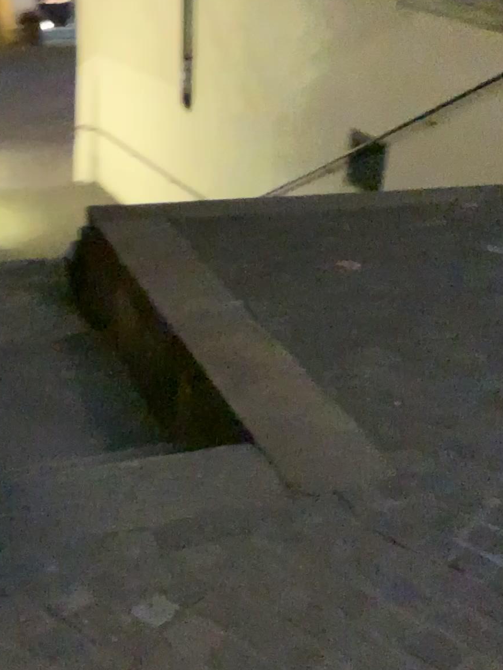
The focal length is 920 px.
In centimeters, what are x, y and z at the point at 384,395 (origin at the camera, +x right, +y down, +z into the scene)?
(41, 19, 286)

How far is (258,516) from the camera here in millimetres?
2271

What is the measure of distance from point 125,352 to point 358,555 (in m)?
2.13

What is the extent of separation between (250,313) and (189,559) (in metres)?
1.44

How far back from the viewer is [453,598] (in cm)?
201

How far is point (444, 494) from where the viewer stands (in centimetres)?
238

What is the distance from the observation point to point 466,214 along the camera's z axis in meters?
4.71

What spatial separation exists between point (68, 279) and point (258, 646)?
328cm

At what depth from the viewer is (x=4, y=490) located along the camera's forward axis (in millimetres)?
2320

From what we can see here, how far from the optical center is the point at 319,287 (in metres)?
3.67

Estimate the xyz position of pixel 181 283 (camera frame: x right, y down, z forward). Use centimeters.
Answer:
(-28, -21, 366)

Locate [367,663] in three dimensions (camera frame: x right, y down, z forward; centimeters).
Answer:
(23, 65, 181)

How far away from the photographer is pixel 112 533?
7.16 feet

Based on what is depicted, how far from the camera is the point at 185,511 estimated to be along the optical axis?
228cm

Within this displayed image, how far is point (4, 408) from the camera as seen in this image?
3.65 m
